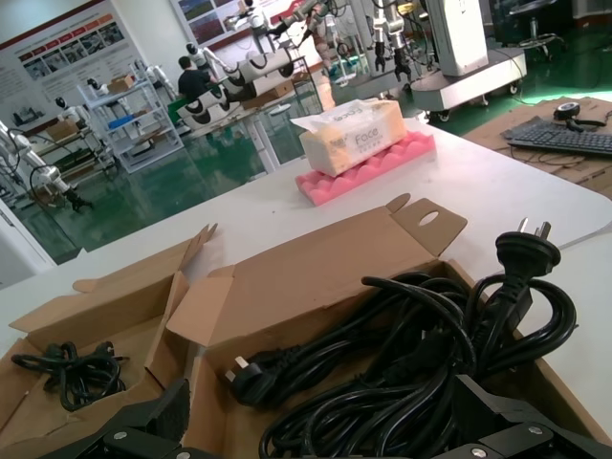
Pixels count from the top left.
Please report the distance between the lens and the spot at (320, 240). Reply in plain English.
49.7 cm, roughly.

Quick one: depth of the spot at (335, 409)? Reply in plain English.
It's about 25.9 cm away.

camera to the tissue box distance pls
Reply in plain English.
I'd estimate 60.2 cm.

